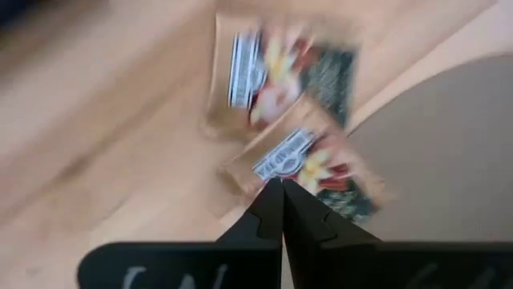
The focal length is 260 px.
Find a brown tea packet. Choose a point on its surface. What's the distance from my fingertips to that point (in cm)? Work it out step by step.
Where the fingertips would meet: at (282, 192), depth ≈ 11.0 cm
Brown tea packet: at (285, 55), depth ≈ 12.9 cm
Ahead = object depth - fingertip depth = 12.9 - 11.0 = 1.9 cm
Right of the fingertips ≈ 0.3 cm
Down from the fingertips ≈ -6.4 cm
Total distance = sqrt(ahead^2 + right^2 + down^2) = sqrt(1.9^2 + 0.3^2 + (-6.4)^2) = 6.7 cm
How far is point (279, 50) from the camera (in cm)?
12.8
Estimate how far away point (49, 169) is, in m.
0.124
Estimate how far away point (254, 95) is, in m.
0.129
